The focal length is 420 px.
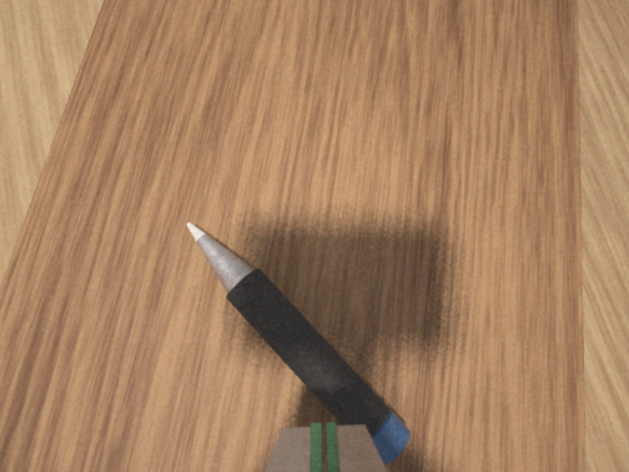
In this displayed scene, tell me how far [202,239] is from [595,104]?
0.18 m

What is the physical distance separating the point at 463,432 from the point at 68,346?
139 millimetres

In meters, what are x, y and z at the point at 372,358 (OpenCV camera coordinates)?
(0.021, 0.044, 0.151)

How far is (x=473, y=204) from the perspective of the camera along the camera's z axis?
172 millimetres

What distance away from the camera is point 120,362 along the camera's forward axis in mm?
142

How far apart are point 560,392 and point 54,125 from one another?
21.5 centimetres

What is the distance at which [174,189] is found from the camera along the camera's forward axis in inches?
6.31

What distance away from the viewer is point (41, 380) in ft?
0.45

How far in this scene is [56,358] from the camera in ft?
0.46

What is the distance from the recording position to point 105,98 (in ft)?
0.55

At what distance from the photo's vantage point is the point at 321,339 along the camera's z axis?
0.14m

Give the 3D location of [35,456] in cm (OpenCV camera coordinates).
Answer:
(-8.7, 6.9, 13.2)

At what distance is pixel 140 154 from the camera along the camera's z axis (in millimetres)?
163

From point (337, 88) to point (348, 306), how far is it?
9.2cm
